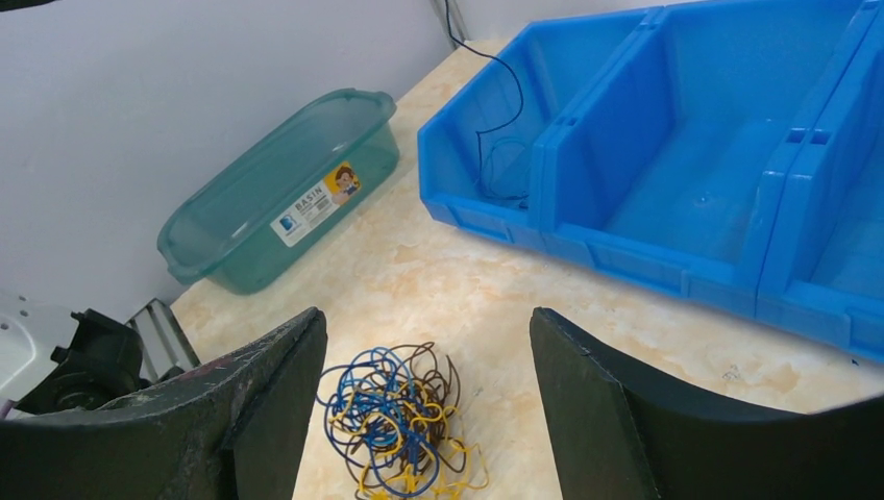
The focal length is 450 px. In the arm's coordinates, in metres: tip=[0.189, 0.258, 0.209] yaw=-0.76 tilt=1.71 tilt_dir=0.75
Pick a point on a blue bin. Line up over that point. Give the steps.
Blue bin: at (667, 273)
Where the gripper would land: below the image
Error right in the image ≈ 0.103 m
Error up in the image ≈ 0.118 m
Image right, in the arm's axes = (cos(yaw), sin(yaw)) = (cos(-0.76), sin(-0.76)) = (0.725, -0.689)
Image up, in the arm's axes = (-sin(yaw), cos(yaw)) = (0.689, 0.725)
Move = error right × image right + error up × image up = 0.103 × (0.725, -0.689) + 0.118 × (0.689, 0.725) = (0.156, 0.015) m
New position = tip + move = (0.189, 0.258) + (0.156, 0.015) = (0.345, 0.273) m
Distance to move = √(0.156² + 0.015²) = 0.157 m
Lined up to begin with (within 0.02 m)? 0.157 ≥ 0.02, so no
